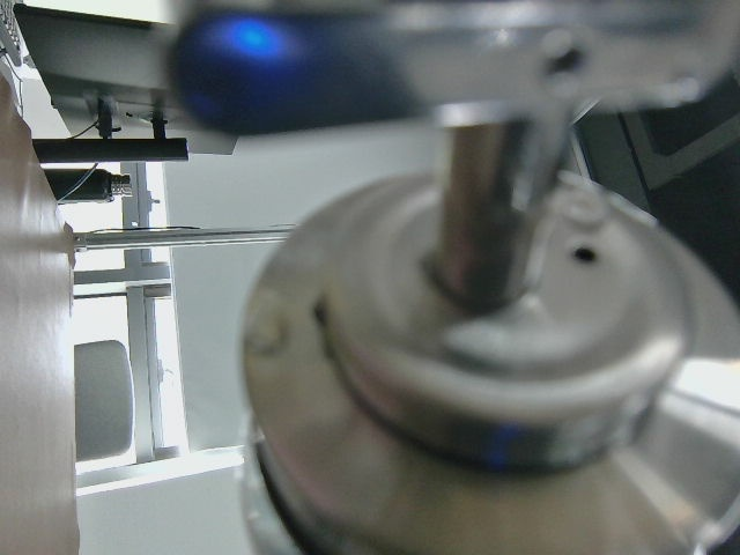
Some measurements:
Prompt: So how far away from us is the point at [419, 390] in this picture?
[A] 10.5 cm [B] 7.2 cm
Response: A

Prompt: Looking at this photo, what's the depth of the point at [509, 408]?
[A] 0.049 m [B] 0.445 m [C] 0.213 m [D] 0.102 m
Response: D

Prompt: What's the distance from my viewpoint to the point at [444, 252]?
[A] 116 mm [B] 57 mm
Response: A

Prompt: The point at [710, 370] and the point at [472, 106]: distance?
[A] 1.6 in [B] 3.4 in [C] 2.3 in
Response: B

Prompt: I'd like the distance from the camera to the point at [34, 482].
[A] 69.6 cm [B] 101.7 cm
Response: A

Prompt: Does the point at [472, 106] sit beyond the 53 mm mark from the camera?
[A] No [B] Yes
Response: B

